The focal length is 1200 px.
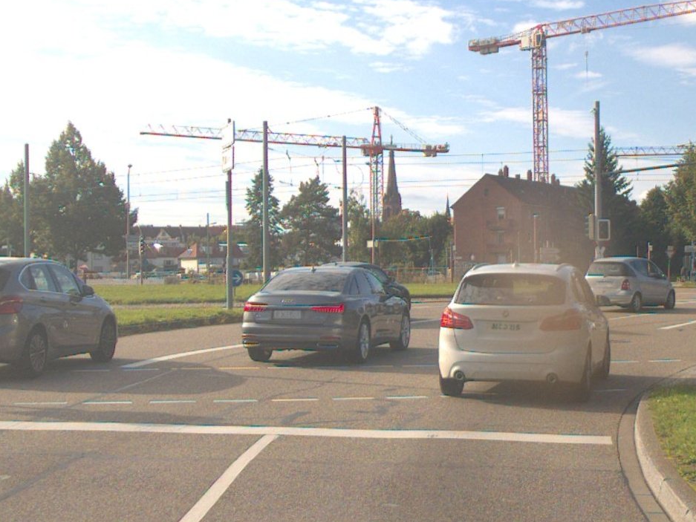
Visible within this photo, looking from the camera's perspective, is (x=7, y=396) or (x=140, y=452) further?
(x=7, y=396)

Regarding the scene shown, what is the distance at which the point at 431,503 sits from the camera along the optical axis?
25.9 feet

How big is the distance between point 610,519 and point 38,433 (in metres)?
5.75

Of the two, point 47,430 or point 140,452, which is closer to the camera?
point 140,452

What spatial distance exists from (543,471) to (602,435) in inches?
86.0

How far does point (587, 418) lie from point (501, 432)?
170 centimetres

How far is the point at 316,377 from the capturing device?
53.8ft

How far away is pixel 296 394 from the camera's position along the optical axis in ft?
47.5

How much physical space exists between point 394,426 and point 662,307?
26.1 metres

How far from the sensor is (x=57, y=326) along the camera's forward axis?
16.7 meters

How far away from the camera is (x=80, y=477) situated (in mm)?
8818

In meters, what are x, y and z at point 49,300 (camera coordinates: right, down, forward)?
(-4.03, 0.51, 16.48)

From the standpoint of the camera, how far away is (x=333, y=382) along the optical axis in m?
15.9

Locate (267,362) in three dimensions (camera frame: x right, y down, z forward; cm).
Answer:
(-125, 151, 1870)

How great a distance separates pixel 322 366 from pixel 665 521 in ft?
36.0

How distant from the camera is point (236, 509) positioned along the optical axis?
7.64 metres

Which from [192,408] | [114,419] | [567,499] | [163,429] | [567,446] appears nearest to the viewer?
[567,499]

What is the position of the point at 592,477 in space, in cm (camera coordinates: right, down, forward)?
(182, 154, 884)

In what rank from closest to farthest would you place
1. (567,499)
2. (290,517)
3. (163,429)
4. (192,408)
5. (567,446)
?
(290,517) < (567,499) < (567,446) < (163,429) < (192,408)

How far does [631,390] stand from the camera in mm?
14967

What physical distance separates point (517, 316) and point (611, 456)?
3800 millimetres

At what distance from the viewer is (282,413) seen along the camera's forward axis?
494 inches

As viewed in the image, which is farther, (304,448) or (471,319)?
(471,319)
